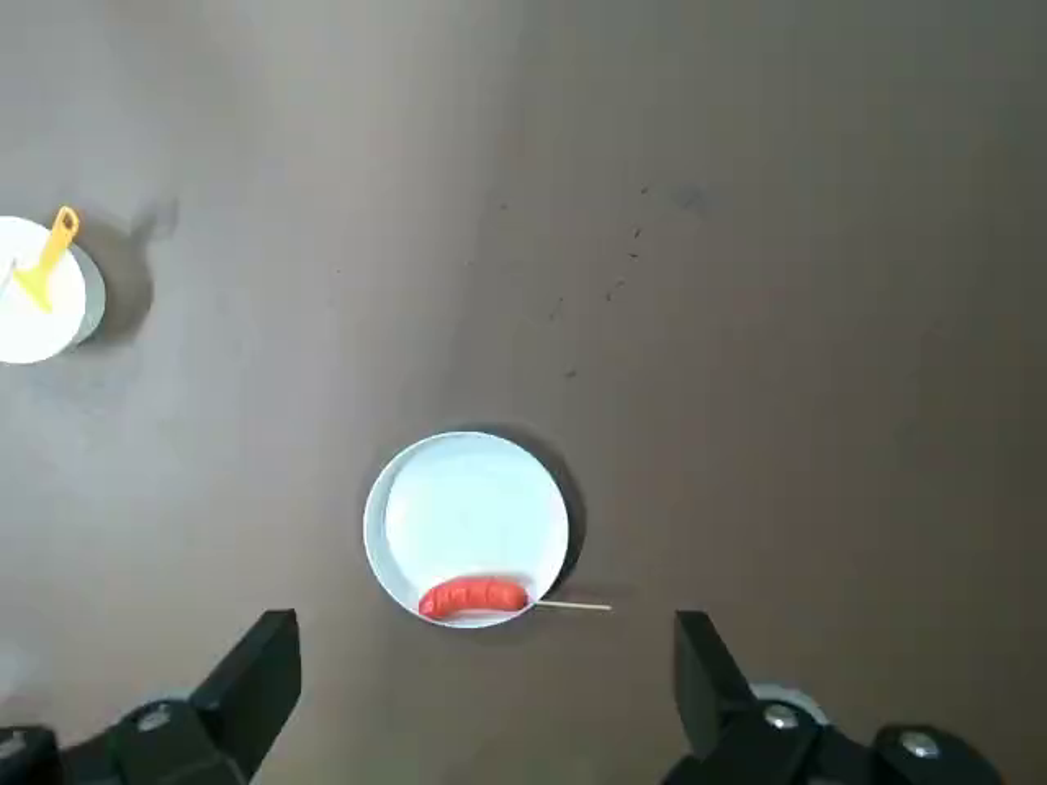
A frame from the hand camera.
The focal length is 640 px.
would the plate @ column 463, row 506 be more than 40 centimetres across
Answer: no
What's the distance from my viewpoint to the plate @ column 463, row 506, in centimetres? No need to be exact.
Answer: 58 centimetres
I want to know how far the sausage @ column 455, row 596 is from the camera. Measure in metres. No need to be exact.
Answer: 0.57 metres
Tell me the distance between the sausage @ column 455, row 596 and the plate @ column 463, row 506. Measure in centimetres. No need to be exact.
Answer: 8 centimetres
